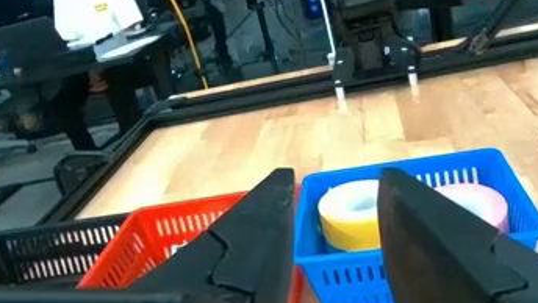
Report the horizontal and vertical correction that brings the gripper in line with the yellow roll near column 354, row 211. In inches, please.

1.4 inches to the right and 5.5 inches down

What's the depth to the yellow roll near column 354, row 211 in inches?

14.2 inches

